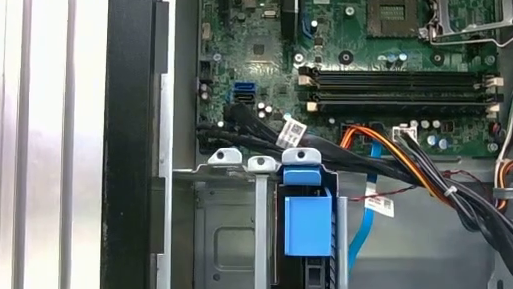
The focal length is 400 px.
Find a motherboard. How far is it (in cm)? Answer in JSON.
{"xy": [317, 11], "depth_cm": 32.6}
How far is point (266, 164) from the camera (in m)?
0.177
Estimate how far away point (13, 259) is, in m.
0.330
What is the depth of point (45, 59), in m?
0.343
